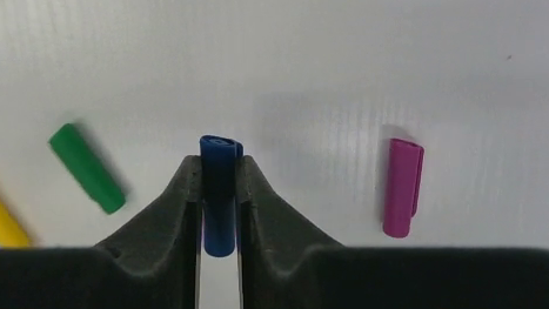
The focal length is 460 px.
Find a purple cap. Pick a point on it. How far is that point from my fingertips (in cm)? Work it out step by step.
Where the fingertips would meet: pixel (219, 165), depth: about 15.0 cm
Purple cap: pixel (407, 154), depth: about 17.9 cm
Forward = object depth - fingertip depth = 17.9 - 15.0 = 2.9 cm
Right of the fingertips: about 7.3 cm
Down from the fingertips: about -0.1 cm
Straight-line distance = sqrt(forward^2 + right^2 + down^2) = sqrt(2.9^2 + 7.3^2 + (-0.1)^2) = 7.9 cm
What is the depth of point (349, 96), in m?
0.183
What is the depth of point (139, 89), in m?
0.187
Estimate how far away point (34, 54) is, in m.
0.185
